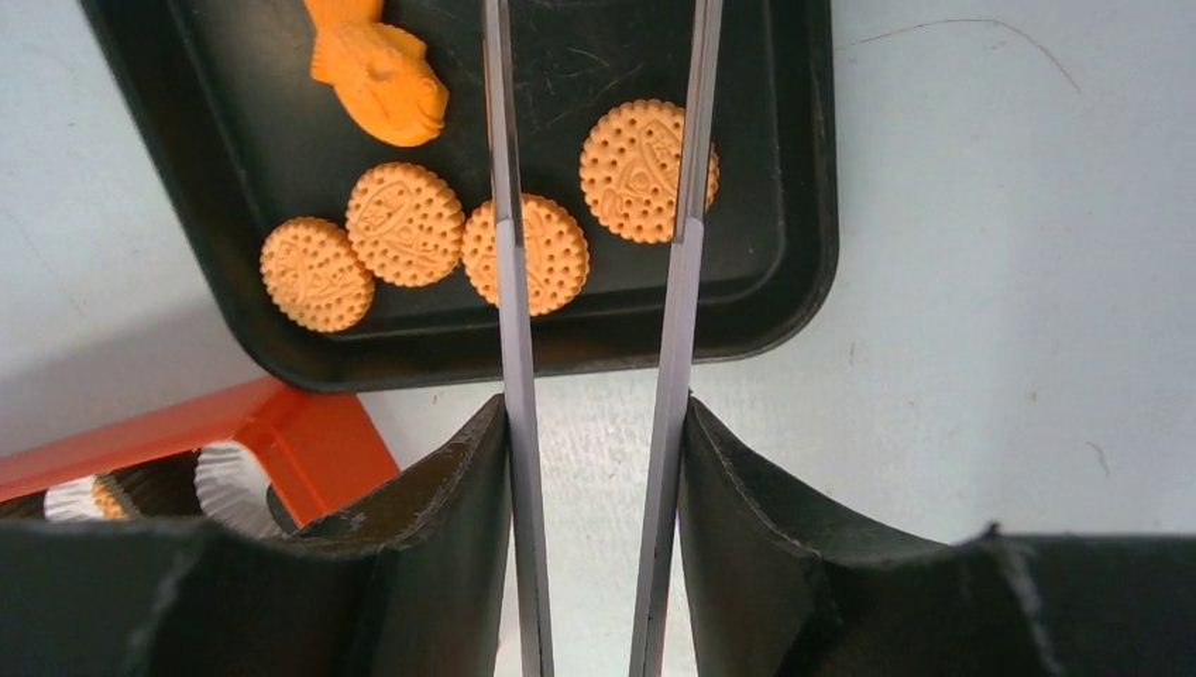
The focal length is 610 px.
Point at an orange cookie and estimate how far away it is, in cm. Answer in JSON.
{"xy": [633, 144], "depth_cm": 20.5}
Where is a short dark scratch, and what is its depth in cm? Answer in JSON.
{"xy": [1007, 27], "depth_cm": 18.2}
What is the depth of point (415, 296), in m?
0.256
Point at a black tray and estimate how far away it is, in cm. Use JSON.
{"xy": [263, 154], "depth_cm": 24.1}
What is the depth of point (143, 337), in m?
0.294
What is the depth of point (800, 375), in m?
0.242
